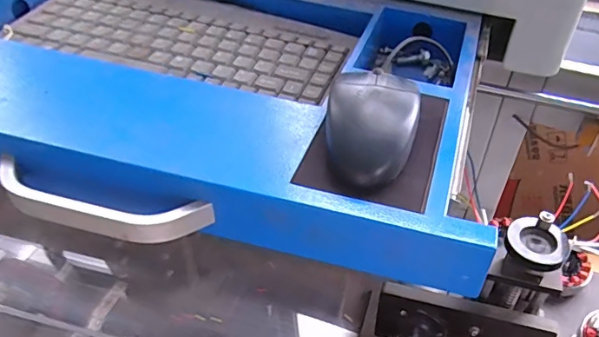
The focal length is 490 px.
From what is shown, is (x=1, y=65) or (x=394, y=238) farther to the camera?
(x=1, y=65)

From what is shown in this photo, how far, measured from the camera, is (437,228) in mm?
264

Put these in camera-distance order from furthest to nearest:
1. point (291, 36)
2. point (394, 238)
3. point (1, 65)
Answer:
point (291, 36) > point (1, 65) > point (394, 238)

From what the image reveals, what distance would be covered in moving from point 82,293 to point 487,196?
20.43 inches

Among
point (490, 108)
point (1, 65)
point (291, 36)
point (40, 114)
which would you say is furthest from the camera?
point (490, 108)

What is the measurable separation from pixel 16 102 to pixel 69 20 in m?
0.160

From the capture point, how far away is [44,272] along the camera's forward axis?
59.0cm

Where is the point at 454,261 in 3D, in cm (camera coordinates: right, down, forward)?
(9.0, 5.3, 26.7)

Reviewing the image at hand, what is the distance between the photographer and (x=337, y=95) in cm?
30.7

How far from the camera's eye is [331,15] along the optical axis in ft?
1.587

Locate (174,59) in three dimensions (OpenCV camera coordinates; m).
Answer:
(-0.100, -0.089, 0.434)

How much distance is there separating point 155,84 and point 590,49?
108.9cm

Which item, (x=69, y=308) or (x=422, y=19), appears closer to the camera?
(x=422, y=19)

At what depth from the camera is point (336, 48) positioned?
0.450 meters

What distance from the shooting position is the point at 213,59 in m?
0.435

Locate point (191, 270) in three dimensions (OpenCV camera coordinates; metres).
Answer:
(-0.134, 0.131, 0.637)

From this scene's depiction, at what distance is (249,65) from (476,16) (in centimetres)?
22.4

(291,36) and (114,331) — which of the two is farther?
(114,331)

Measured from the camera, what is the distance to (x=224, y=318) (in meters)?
0.638

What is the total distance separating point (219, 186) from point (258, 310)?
0.396 metres

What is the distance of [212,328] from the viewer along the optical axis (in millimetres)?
632

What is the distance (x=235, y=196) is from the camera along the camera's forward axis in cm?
29.5

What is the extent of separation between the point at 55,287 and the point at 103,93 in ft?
1.105
